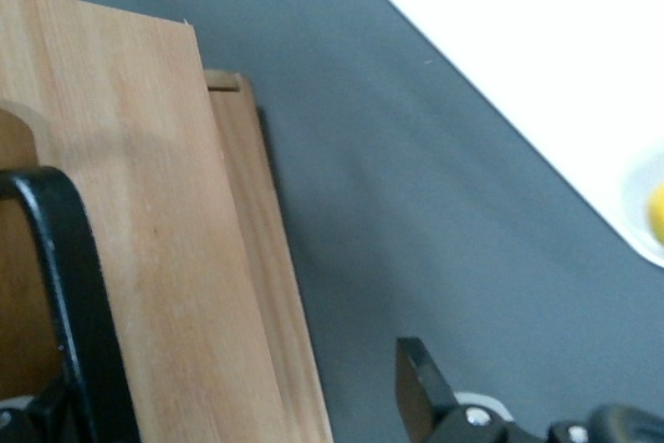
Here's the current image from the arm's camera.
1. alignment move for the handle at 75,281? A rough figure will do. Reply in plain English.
4 cm to the left and 3 cm up.
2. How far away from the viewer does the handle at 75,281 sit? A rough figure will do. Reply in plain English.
Close to 11 cm.
